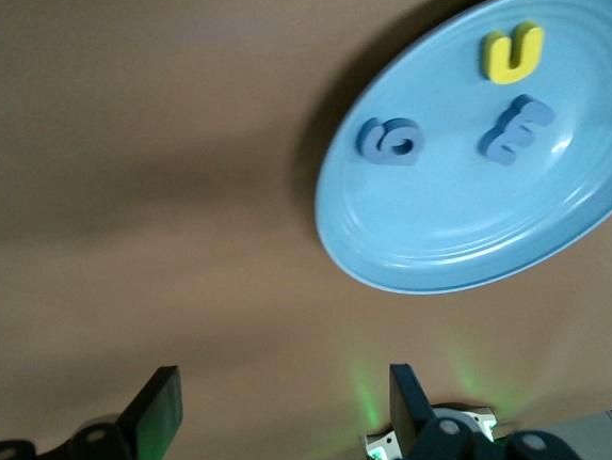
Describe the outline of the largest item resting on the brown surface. It has a smooth, oval outline.
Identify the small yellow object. It is a toy letter shaped like a U.
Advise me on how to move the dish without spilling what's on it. Keep it level and move it slowly so the loose pieces don't slide off.
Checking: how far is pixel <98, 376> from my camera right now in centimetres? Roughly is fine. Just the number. 34
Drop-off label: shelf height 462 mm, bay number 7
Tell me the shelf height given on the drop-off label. 462 mm
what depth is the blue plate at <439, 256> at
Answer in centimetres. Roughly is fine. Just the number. 27
